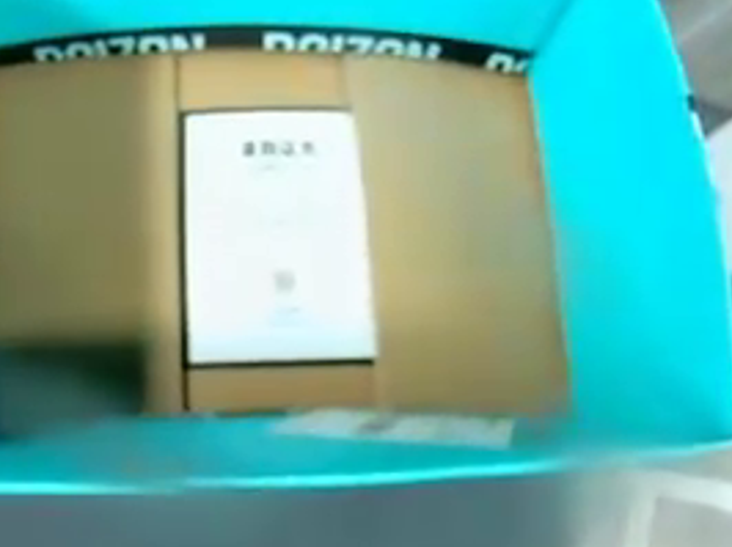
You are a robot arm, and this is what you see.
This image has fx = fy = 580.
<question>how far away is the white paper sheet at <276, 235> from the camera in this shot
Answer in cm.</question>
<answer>36 centimeters</answer>
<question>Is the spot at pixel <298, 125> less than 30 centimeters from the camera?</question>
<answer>No</answer>
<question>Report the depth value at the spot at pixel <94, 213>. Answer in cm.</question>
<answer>34 centimeters</answer>
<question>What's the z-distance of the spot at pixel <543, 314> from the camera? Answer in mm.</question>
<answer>378 millimeters</answer>
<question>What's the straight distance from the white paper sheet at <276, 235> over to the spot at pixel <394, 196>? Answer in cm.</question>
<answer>8 centimeters</answer>
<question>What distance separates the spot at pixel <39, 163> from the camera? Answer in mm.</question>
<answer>334 millimeters</answer>
